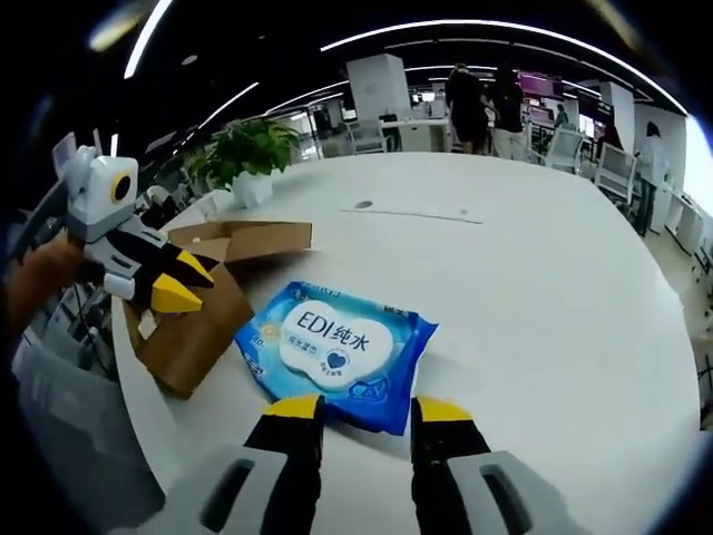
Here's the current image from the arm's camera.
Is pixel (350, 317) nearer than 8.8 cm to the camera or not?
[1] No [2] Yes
1
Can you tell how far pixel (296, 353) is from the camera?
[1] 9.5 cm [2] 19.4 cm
2
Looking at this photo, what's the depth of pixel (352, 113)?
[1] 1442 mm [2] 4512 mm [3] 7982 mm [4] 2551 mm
2
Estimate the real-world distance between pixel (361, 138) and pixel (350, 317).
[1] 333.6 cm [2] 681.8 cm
1
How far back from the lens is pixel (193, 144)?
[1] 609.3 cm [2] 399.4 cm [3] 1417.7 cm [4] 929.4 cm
2
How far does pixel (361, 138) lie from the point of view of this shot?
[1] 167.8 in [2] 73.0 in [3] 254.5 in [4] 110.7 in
4
